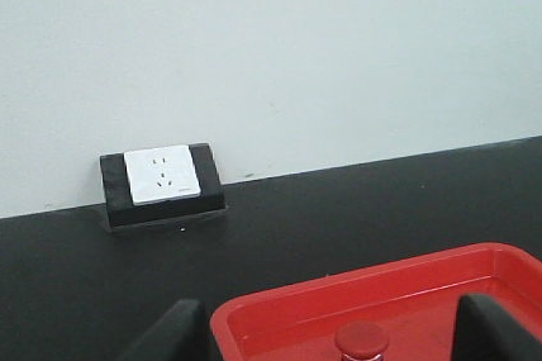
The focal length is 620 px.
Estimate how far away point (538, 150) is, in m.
1.049
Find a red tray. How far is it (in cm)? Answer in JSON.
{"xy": [272, 333], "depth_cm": 57.6}
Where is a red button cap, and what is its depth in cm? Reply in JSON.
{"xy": [362, 342], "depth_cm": 43.7}
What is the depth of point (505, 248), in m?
0.661
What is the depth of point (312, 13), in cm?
88.9
